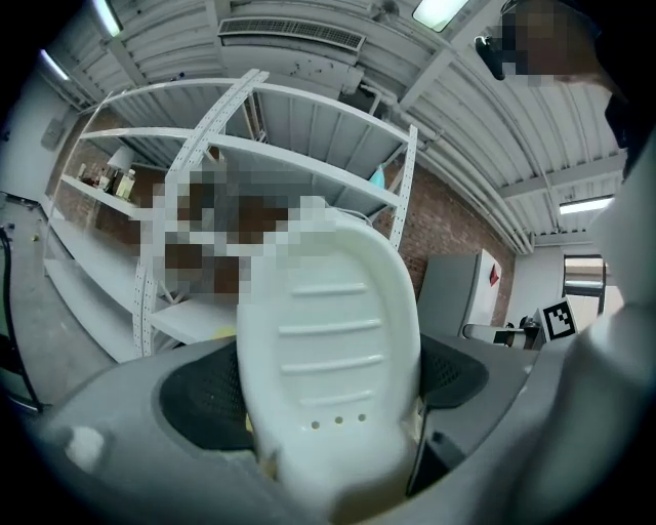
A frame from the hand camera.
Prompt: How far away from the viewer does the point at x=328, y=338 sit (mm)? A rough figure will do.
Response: About 71mm.

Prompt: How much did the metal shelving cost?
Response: Can't tell from the photo.

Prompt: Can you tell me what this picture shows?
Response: A fisheye view of a workshop-like room with a white ridged plastic piece up close, metal shelving behind it, and part of a person at the upper right.

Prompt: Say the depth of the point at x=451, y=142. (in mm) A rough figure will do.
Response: About 1240mm.

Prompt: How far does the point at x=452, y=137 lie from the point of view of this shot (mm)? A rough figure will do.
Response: About 1186mm.

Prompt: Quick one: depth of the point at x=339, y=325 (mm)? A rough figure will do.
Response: About 74mm.

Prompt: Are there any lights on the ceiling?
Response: Yes, there are several.

